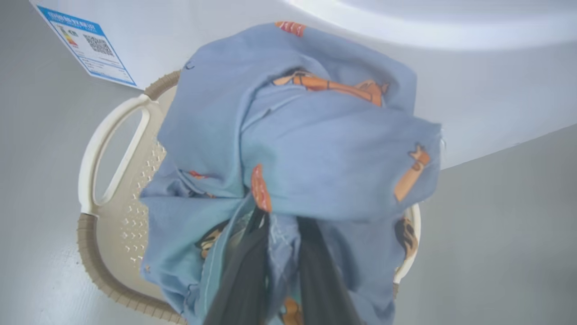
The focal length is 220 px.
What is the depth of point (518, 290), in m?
0.37
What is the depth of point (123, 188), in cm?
19.3
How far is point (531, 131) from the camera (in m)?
0.24
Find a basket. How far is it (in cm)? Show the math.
Pixel: (113, 220)
Opposite edges: (127, 100), (132, 308)
Span in pixels = √((132 − 127)² + (308 − 100)²) = 208 px
True span ≈ 15.7 cm
Depth = focal length × true span / span in pixels = 220 × 15.7 / 208 = 16.6 cm
